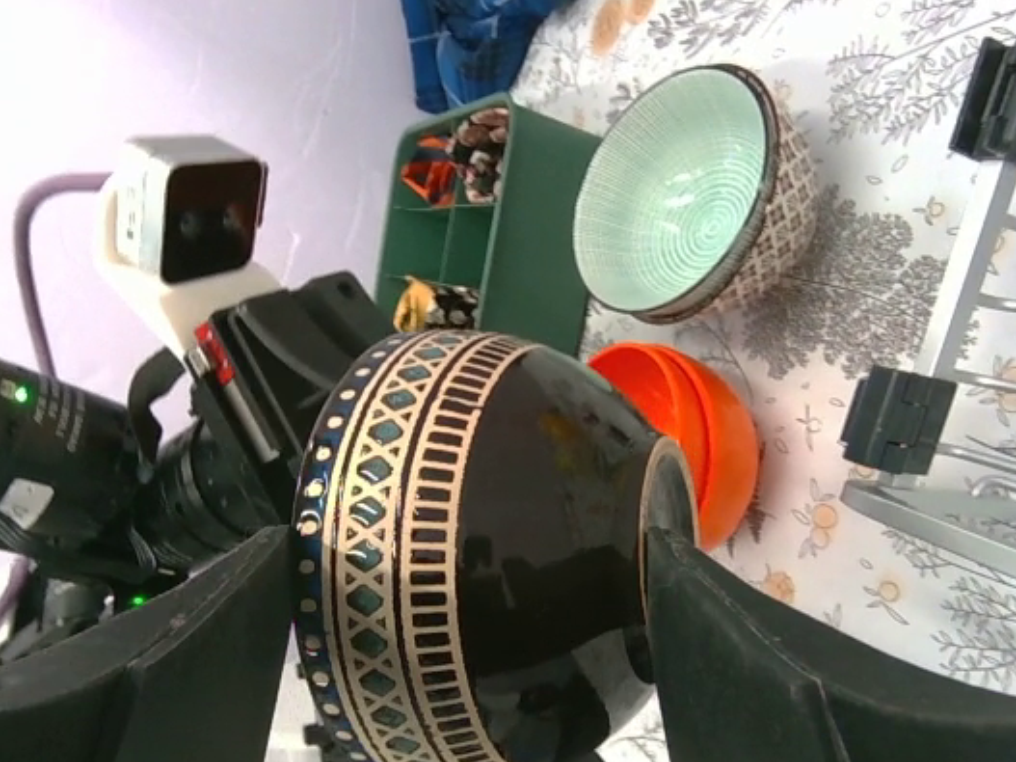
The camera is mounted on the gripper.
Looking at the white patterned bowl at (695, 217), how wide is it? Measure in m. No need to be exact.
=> 0.12 meters.
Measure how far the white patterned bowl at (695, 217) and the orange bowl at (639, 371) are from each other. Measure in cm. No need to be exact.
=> 8 centimeters.
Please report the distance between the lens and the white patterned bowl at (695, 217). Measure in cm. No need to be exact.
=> 37 centimeters.
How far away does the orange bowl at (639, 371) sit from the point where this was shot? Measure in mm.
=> 373 millimeters.
